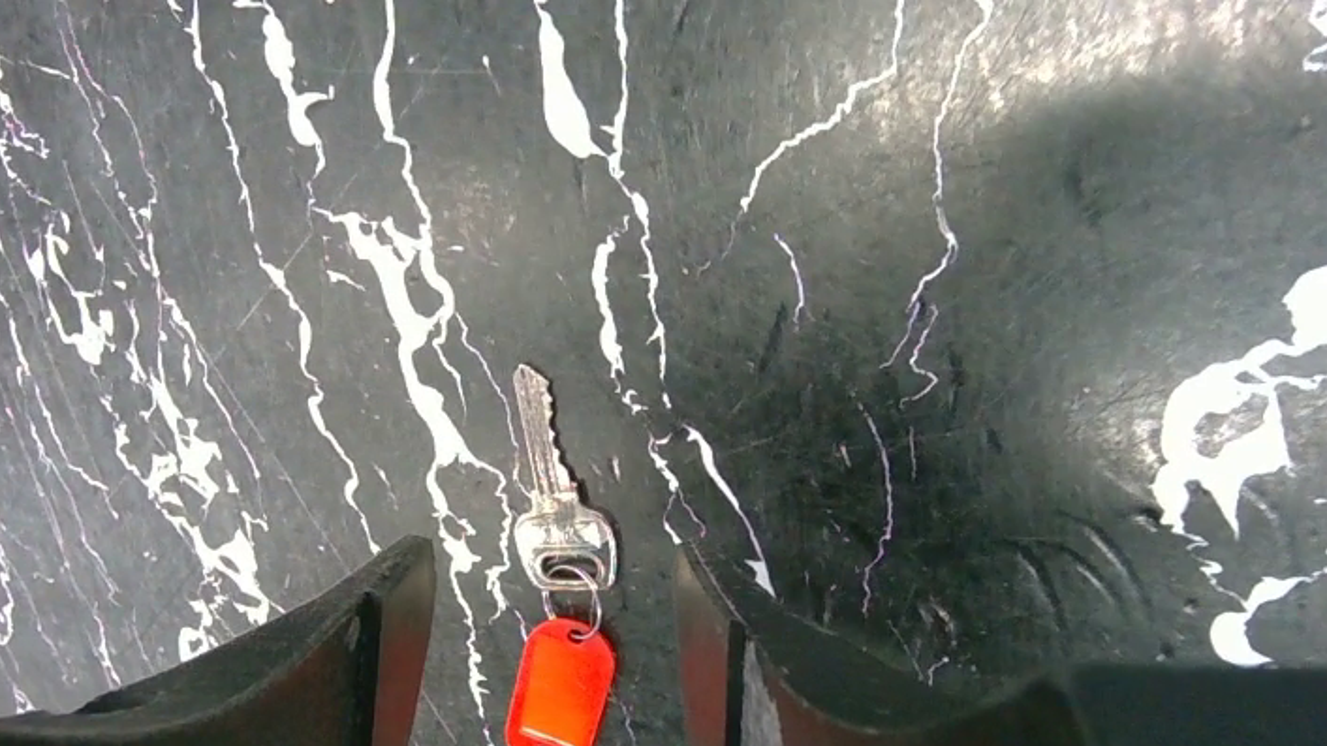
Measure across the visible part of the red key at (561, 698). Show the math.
Physical size ≈ 2.2 cm
Opposite edges: (516, 685), (603, 710)
Size in the image = √((603 - 516)² + (710 - 685)²) = 91 px
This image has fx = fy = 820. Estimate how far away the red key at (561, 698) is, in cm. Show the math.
Distance = focal length × physical size / size in the image = 820 × 2.2 / 91 = 19.8 cm
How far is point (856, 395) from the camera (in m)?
0.147
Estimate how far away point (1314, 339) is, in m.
0.114
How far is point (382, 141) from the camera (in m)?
0.177
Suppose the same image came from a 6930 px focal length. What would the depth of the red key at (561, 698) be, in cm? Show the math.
Distance = focal length × physical size / size in the image = 6930 × 2.2 / 91 = 167.5 cm
